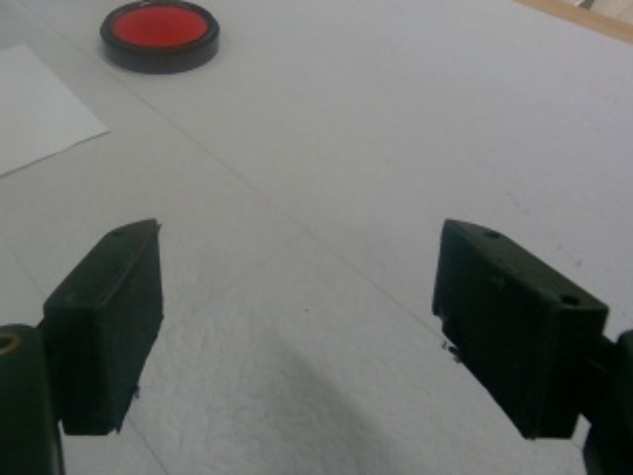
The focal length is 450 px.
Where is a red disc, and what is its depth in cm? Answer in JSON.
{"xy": [156, 25], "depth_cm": 26.5}
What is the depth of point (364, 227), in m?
0.18
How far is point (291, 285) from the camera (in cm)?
16.4
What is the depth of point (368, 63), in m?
0.27
